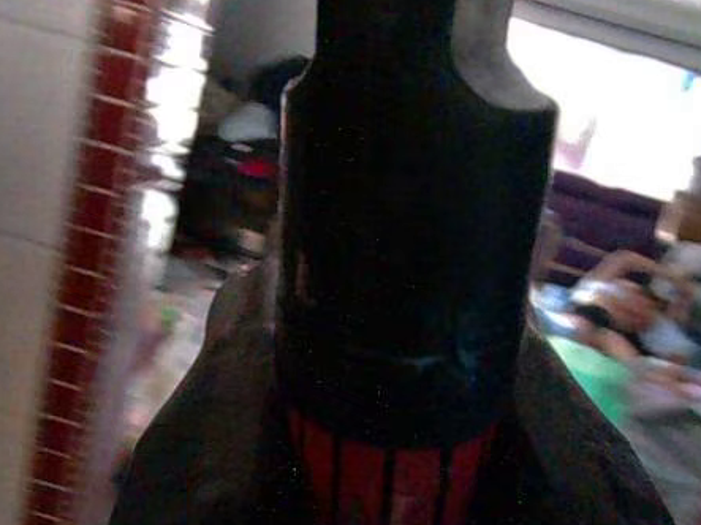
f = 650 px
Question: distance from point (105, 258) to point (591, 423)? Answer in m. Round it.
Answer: Looks like 0.71 meters.

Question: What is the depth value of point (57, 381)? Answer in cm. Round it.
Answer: 76 centimeters, roughly.

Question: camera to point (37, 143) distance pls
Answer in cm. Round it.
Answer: Roughly 68 centimeters.

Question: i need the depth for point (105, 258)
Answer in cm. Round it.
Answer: That's 71 centimeters.

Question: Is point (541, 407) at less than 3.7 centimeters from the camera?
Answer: No.

